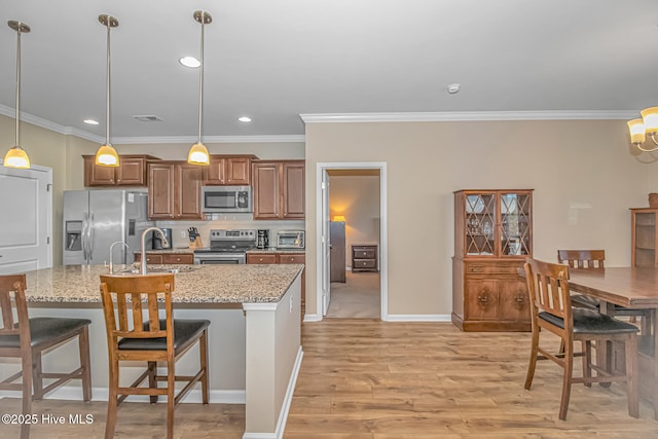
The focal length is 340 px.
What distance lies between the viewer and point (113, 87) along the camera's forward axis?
3.42 metres

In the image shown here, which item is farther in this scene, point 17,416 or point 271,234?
point 271,234

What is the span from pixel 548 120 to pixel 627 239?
1.79 meters

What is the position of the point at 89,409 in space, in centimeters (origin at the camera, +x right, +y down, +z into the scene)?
(-166, 132, 234)

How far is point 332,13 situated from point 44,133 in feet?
15.2

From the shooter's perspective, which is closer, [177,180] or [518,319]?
[518,319]

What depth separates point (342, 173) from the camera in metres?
5.50

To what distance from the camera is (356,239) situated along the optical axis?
8.99m

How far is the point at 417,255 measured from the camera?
4.35m

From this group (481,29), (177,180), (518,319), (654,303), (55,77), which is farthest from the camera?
(177,180)

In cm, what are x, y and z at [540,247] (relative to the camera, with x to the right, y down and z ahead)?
(269, 35, 428)

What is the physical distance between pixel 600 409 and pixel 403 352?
1.53 metres

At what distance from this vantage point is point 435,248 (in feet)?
14.2

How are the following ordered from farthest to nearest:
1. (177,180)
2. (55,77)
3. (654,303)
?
1. (177,180)
2. (55,77)
3. (654,303)

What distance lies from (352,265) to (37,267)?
607cm

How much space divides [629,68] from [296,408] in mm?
4065

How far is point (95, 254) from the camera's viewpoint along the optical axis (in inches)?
184

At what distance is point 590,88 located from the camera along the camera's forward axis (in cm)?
351

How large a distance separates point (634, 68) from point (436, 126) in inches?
74.9

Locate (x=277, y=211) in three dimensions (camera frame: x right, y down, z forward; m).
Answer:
(-0.77, -0.12, 4.99)

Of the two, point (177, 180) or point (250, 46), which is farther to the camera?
point (177, 180)

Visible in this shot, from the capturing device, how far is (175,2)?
211cm

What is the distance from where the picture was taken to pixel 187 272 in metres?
2.77
